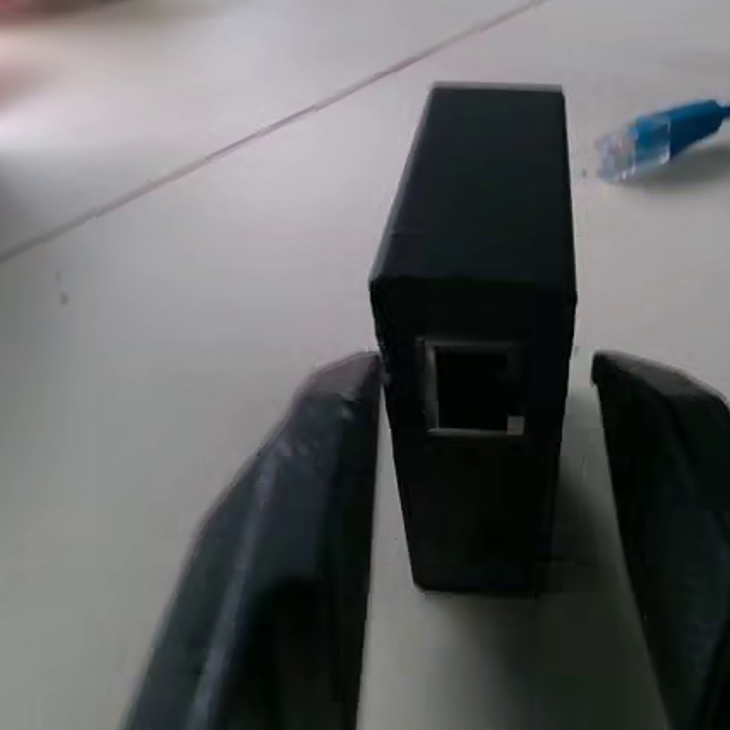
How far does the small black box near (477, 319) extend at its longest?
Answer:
8.2cm
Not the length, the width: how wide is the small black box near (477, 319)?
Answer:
2.3cm
